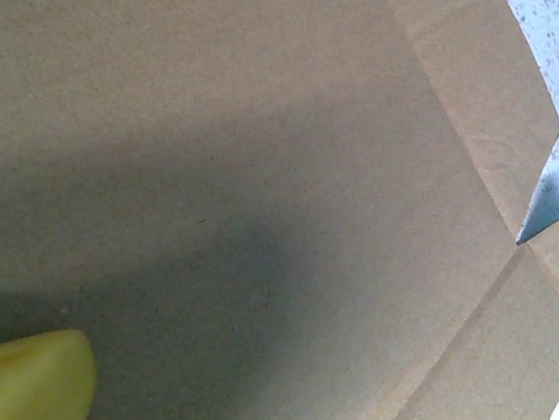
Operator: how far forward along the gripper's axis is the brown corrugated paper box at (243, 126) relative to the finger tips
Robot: 2.2 in
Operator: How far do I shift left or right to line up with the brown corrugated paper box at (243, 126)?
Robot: left 1.0 in
